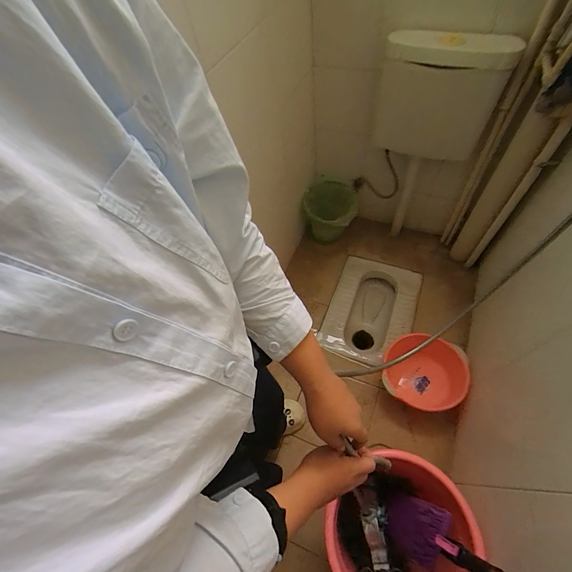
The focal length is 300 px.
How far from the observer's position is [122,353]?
16.4 cm

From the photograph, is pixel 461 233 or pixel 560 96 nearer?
pixel 560 96

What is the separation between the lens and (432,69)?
0.841 meters

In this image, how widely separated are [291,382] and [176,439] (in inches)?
40.49

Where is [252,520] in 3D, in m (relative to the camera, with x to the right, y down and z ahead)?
(-0.032, 0.228, 0.291)

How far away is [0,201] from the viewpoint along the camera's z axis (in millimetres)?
120

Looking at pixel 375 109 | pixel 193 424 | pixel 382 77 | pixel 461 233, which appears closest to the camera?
pixel 193 424

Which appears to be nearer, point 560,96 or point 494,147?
point 560,96

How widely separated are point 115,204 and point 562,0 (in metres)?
1.170

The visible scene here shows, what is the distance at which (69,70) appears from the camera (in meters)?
0.141

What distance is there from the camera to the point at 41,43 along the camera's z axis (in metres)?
0.133

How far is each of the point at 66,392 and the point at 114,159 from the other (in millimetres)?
119

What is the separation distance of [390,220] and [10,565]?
1.532 metres

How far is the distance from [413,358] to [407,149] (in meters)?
0.799

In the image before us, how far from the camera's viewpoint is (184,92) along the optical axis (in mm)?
213

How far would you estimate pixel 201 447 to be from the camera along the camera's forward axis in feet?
0.673

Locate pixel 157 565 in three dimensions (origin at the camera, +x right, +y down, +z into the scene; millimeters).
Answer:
(-83, 182, 195)

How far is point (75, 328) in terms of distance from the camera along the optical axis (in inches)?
5.59

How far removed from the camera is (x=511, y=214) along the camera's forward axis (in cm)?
111.8

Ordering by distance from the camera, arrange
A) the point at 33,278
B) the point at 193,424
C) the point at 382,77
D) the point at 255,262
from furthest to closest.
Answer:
the point at 382,77 > the point at 255,262 > the point at 193,424 > the point at 33,278

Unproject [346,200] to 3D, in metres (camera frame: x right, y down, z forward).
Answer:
(0.262, -0.368, 1.300)

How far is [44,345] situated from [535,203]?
1.358 metres

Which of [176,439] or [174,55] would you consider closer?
[176,439]
